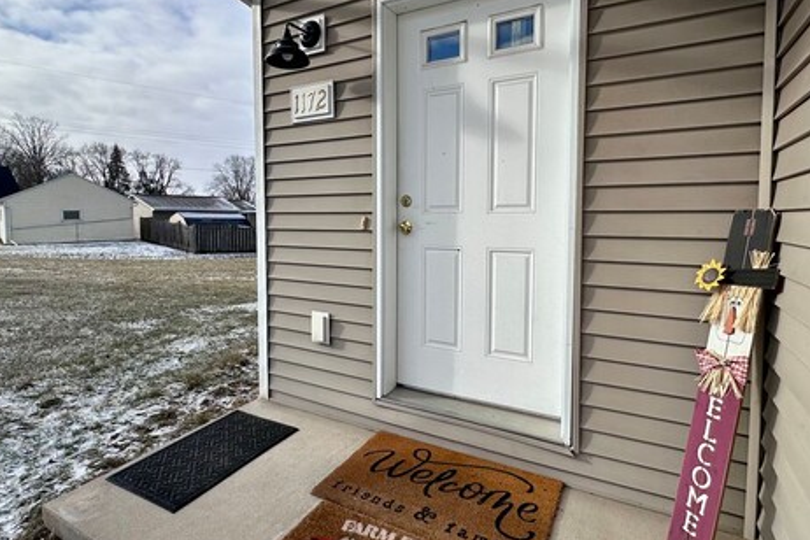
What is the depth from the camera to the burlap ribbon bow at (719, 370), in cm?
137.7
